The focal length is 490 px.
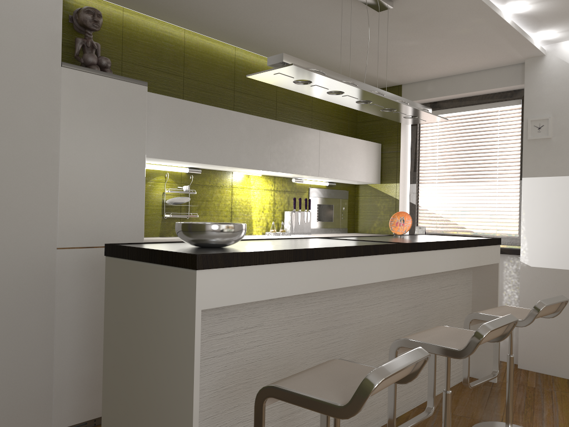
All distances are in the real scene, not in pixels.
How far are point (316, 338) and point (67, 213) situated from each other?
1.52m

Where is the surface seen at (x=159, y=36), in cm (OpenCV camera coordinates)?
(-93, -132, 367)

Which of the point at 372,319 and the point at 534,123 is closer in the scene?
the point at 372,319

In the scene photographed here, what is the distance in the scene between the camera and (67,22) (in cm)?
317

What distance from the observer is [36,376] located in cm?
262

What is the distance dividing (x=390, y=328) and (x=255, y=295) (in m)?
1.43

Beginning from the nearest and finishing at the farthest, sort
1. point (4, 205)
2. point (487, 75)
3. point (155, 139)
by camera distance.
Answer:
point (4, 205) → point (155, 139) → point (487, 75)

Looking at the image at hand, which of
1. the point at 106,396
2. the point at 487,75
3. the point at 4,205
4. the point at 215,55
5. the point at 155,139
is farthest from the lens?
the point at 487,75

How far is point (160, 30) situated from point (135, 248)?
7.52 feet

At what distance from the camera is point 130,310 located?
2.01 metres

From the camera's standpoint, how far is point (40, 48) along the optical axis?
261 cm

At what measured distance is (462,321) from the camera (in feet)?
12.6

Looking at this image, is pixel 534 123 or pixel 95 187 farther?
pixel 534 123

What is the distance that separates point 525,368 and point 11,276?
398 cm

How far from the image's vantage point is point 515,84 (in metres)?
4.41

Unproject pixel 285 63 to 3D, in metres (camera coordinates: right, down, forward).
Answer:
(0.01, -0.75, 2.45)

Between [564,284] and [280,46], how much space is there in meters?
3.04

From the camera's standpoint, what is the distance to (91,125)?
111 inches

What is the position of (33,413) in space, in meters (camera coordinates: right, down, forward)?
(-1.33, 1.06, 2.61)

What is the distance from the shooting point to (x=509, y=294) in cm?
441

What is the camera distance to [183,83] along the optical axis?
383 cm

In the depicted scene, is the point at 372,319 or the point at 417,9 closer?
the point at 372,319

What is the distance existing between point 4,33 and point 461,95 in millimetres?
3934
